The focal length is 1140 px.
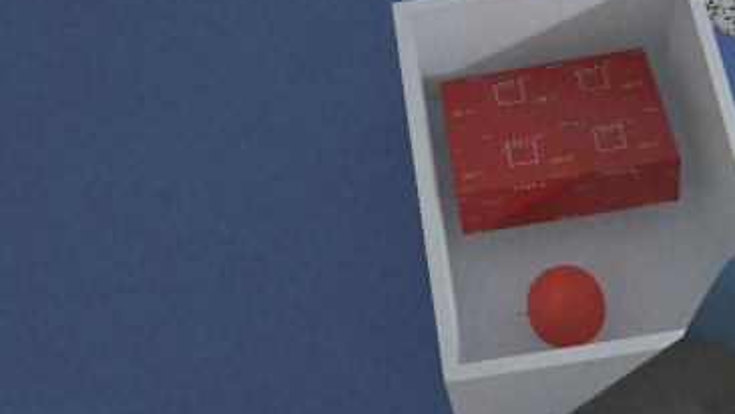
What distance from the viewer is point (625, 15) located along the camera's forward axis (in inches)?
46.09

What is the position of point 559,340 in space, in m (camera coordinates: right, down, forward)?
(0.184, 0.128, 1.075)

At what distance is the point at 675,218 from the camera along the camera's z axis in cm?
116.7

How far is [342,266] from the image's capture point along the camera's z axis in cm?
120.6

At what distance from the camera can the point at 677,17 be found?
1154 mm

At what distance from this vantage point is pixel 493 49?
1.20 m

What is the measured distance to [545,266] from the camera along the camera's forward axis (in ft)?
3.83

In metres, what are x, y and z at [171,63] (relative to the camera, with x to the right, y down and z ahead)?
(-0.229, -0.169, 1.361)

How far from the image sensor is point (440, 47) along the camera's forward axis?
3.906 ft

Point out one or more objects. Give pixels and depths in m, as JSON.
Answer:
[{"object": "box", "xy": [559, 141], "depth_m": 1.127}]

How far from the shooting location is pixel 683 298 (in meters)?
1.13
